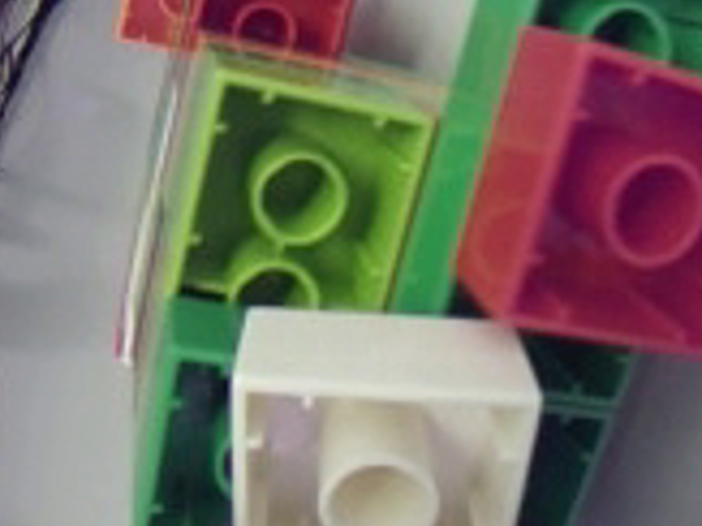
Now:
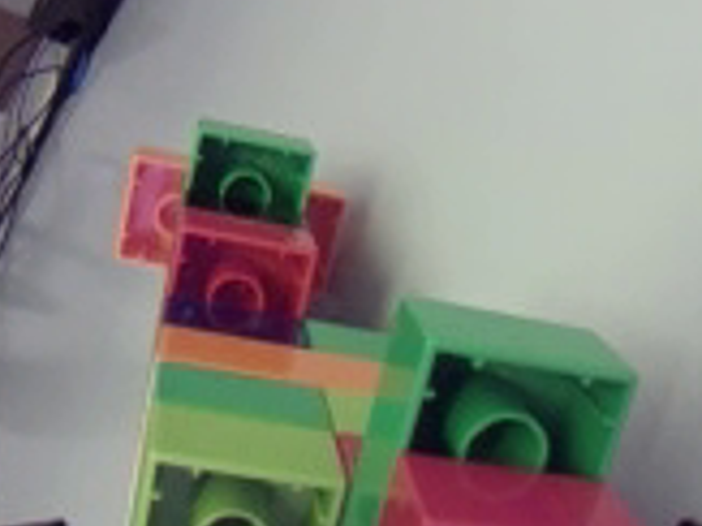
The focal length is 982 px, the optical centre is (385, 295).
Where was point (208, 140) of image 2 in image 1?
out of view
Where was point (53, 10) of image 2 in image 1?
out of view
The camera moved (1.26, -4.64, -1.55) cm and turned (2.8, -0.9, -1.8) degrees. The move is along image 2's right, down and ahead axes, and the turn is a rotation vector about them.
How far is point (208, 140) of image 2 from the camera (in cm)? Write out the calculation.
Match in image 1: out of view, so can't triangulate
Depth by eye ~ 24.6 cm
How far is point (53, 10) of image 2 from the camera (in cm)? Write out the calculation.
Match in image 1: out of view, so can't triangulate
Depth by eye ~ 92.0 cm
